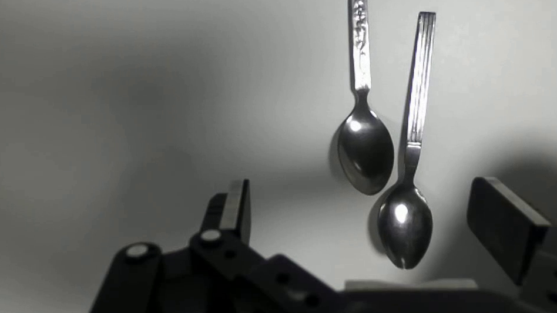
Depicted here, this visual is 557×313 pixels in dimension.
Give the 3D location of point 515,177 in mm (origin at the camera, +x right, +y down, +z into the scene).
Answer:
(132, 12, 223)

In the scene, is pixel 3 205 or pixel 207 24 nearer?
pixel 207 24

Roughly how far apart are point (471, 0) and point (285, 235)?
0.159m

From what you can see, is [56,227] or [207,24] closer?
[207,24]

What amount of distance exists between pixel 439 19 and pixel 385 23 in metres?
0.027

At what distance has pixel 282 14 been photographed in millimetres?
204

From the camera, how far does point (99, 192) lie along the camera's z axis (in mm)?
229

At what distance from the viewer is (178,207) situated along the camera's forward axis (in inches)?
9.06

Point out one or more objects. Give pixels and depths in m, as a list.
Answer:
- ridged-handled spoon (406, 229): 0.219 m
- patterned-handled spoon (365, 153): 0.209 m

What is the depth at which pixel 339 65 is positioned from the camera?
21.0 centimetres

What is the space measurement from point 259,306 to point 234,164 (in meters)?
0.140

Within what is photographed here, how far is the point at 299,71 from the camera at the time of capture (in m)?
0.211

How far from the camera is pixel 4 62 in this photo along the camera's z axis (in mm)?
212

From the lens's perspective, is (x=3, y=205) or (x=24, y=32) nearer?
(x=24, y=32)

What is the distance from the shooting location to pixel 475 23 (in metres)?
0.204

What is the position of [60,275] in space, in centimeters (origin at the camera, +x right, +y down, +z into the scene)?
(-12.9, 7.0, 24.1)

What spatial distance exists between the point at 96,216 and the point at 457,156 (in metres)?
0.206

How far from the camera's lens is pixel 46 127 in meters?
0.220
